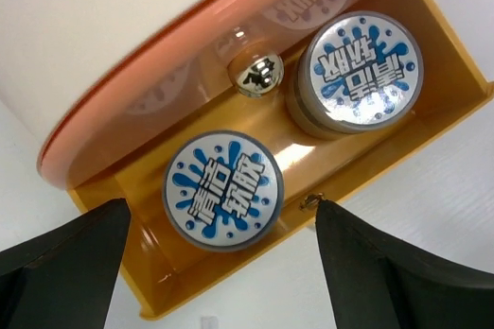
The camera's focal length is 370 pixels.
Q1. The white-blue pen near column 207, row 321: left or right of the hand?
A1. left

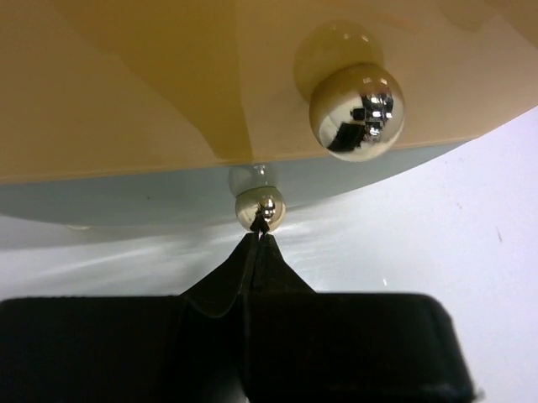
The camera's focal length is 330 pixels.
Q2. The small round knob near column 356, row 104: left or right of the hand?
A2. right

